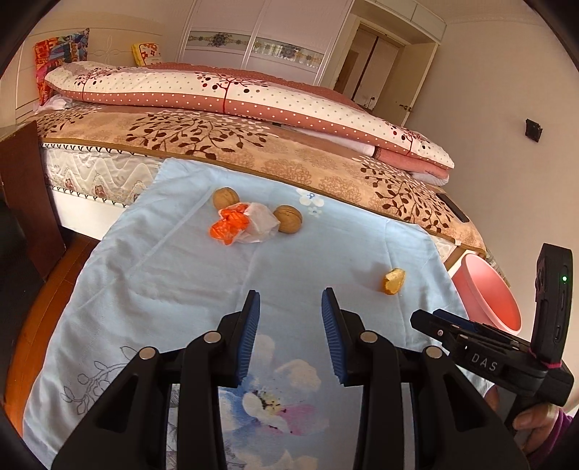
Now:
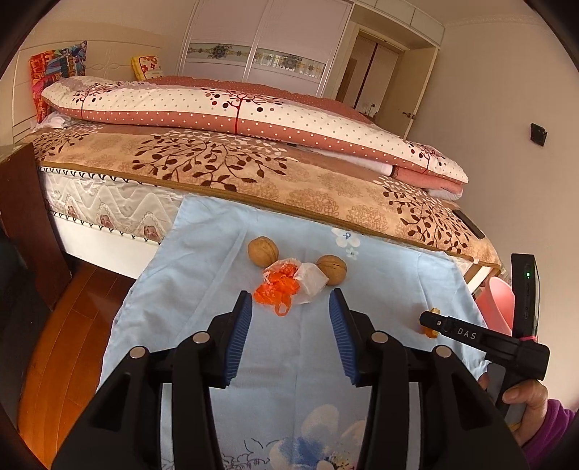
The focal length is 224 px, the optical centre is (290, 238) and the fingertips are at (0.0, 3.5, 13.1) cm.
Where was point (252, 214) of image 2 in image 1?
[224, 174]
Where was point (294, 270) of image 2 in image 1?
[244, 207]
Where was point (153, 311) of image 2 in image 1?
[125, 239]
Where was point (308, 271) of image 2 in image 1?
[257, 209]
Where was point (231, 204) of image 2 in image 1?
[206, 165]
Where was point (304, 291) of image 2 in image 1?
[253, 227]
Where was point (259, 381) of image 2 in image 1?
[199, 301]
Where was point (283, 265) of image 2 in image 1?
[236, 205]
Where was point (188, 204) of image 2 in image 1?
[168, 164]
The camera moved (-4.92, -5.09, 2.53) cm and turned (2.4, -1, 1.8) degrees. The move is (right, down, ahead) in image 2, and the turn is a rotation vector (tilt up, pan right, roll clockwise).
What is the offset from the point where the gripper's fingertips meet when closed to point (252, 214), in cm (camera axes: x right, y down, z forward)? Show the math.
Match in image 1: (224, 174)
Lens distortion: too large to triangulate
Depth ≈ 30.9 cm
Right of the camera = (x − centre x) × depth / focal length = (252 − 290) × 30.9 / 224 = -5.2 cm
Down from the camera = (y − centre y) × depth / focal length = (214 − 238) × 30.9 / 224 = -3.3 cm
Offset = (right, down, depth) − fingertips = (-5.2, -3.3, 30.9) − (0.0, 3.5, 13.1) = (-5.2, -6.8, 17.8) cm
Between the fingers? no
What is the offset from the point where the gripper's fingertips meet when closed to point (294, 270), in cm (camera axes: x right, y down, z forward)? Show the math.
Match in image 1: (244, 207)
Lens distortion: small
With the camera's turn undone = (244, 207) rotated by (-2.4, 1, -1.8) degrees = (247, 218)
Parallax in y = 218 − 270 = -52 px
Pixels from centre = 218 − 238 = -20 px
Depth = (focal length × move down − pixels from centre × move ahead) / parallax = (224 × (-5.09) − (-20) × 2.53) / (-52) = (-1140.16 − (-50.6)) / (-52) = -1089.56 / (-52) = 21.0 cm
Right of the camera = (x − centre x) × depth / focal length = (294 − 290) × 21.0 / 224 = 0.4 cm
Down from the camera = (y − centre y) × depth / focal length = (270 − 238) × 21.0 / 224 = 3.0 cm
Offset = (right, down, depth) − fingertips = (0.4, 3.0, 21.0) − (0.0, 3.5, 13.1) = (0.4, -0.5, 7.9) cm
Between the fingers? no
